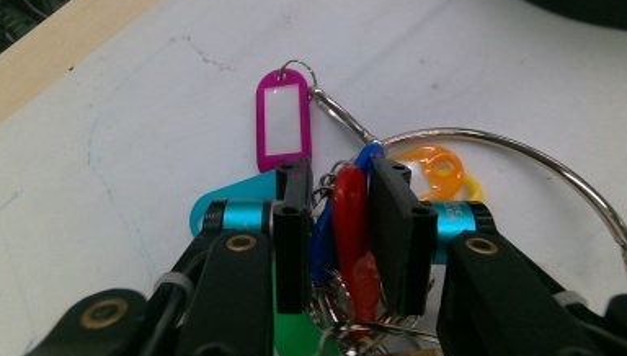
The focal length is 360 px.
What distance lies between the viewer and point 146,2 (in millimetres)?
207

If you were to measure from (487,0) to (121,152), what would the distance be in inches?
6.76

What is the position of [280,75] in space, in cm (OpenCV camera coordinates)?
(-1.4, -4.3, 14.9)

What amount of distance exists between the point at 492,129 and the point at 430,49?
41 millimetres

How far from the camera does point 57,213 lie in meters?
0.158

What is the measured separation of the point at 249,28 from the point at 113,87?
75 millimetres

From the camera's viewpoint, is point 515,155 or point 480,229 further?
point 515,155

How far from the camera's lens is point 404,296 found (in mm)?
76

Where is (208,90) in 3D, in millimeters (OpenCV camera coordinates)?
(-48, -40, 161)

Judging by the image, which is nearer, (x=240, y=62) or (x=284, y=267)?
(x=284, y=267)

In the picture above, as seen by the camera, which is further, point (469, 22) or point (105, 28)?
point (105, 28)

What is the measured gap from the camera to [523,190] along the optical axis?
120 millimetres

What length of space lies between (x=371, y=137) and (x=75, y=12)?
0.218 m

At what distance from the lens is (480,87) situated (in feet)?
0.441

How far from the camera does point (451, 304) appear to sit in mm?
70

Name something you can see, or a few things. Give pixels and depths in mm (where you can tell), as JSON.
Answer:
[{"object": "orange tag", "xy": [436, 167], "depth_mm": 128}, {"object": "red tag", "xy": [353, 221], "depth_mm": 88}, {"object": "blue tag", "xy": [324, 229], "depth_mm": 89}, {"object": "large metal ring", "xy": [564, 172]}, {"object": "pink tag", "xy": [283, 126], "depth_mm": 142}]

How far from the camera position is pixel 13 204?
0.542 feet

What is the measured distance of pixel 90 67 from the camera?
7.17 inches
